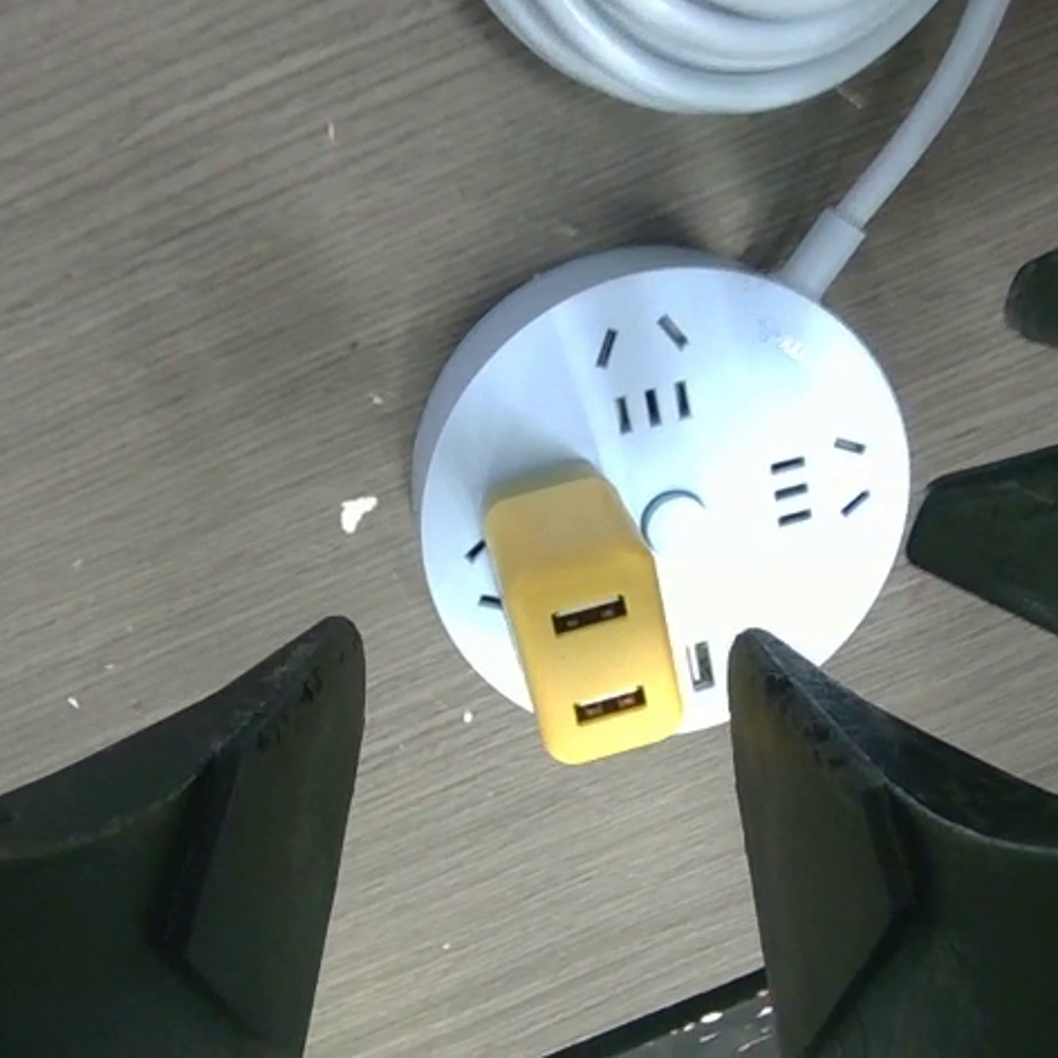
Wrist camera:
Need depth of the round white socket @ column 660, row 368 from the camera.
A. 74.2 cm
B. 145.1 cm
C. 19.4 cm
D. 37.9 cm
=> C. 19.4 cm
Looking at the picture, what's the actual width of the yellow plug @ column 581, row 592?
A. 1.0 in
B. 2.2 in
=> A. 1.0 in
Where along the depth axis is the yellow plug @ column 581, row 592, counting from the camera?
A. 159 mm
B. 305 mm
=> A. 159 mm
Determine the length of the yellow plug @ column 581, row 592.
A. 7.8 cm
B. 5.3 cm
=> B. 5.3 cm
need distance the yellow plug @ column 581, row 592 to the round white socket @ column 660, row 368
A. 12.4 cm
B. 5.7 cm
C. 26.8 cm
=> B. 5.7 cm
